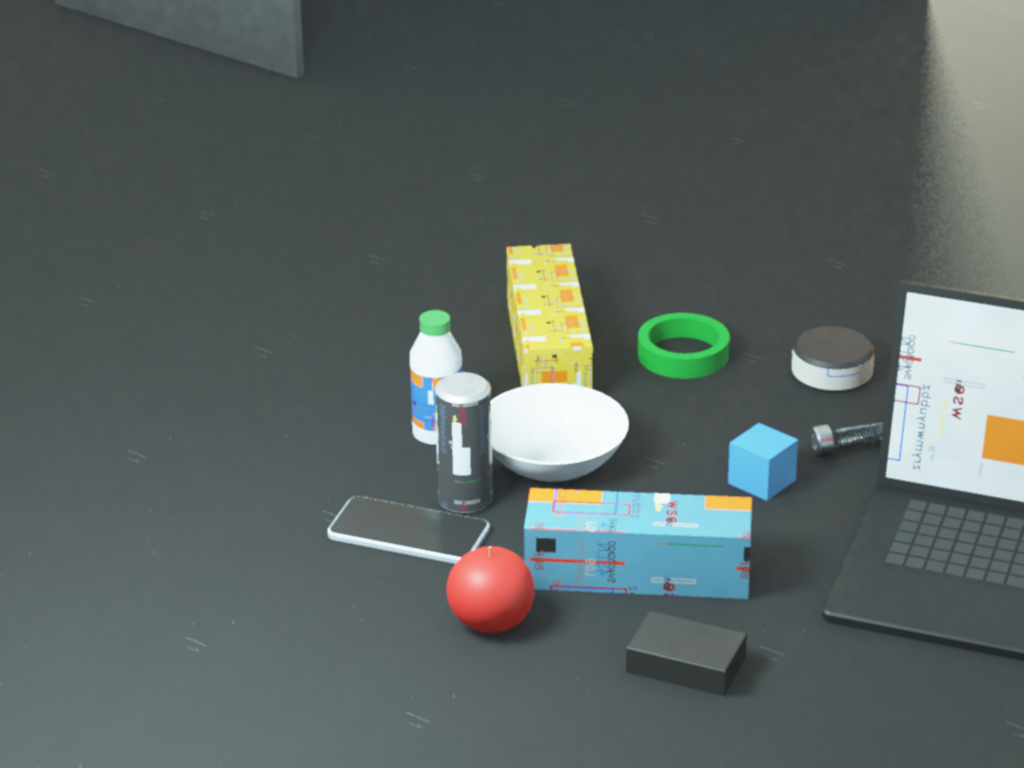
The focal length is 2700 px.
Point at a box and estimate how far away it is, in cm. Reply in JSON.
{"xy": [548, 316], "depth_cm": 281.9}
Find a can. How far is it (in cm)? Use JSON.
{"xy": [464, 443], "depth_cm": 258.6}
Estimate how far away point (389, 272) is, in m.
3.051
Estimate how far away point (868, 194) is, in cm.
320.2
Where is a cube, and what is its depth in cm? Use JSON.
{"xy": [762, 461], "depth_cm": 263.0}
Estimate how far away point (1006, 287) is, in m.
3.007
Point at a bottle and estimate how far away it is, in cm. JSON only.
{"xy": [430, 370], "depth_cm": 269.7}
